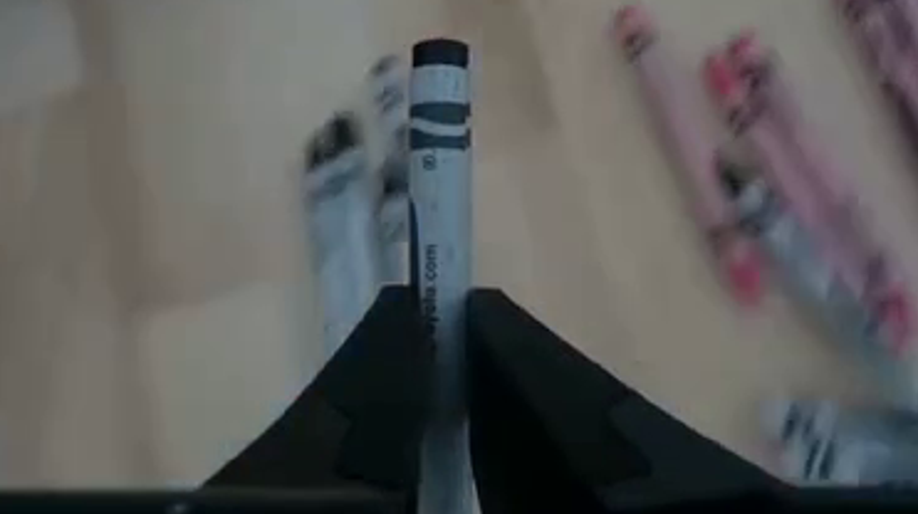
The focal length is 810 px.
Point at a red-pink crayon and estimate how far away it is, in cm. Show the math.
Pixel: (691, 147)
Opposite edges: (628, 6), (759, 302)
Size in the image = √((759 − 628)² + (302 − 6)²) = 324 px
Actual size ≈ 9.2 cm
Depth = focal length × actual size / size in the image = 810 × 9.2 / 324 = 23.0 cm
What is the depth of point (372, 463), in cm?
6.1
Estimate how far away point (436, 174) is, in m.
0.108
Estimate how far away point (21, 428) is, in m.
0.229
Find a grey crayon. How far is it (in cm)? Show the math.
Pixel: (340, 201)
Opposite edges: (311, 239), (372, 231)
Size in the image = √((372 − 311)² + (239 − 231)²) = 62 px
Actual size ≈ 1.8 cm
Depth = focal length × actual size / size in the image = 810 × 1.8 / 62 = 23.5 cm
